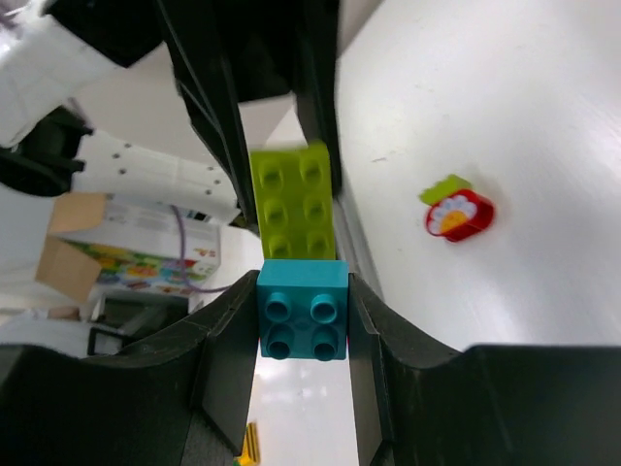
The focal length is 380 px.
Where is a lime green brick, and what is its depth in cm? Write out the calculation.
Pixel: (292, 188)
Endpoints: (256, 205), (331, 200)
Apparent size = √((331 - 256)² + (205 - 200)²) = 75 px
Real size ≈ 3.1 cm
Distance from the camera = focal length × real size / apparent size = 380 × 3.1 / 75 = 15.7 cm
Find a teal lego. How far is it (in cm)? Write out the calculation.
Pixel: (301, 293)
Endpoints: (301, 357), (303, 260)
Apparent size = √((303 - 301)² + (357 - 260)²) = 97 px
Real size ≈ 3.4 cm
Distance from the camera = focal length × real size / apparent size = 380 × 3.4 / 97 = 13.3 cm
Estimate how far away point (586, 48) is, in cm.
33.9
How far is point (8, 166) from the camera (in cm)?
36.9
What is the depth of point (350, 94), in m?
0.63
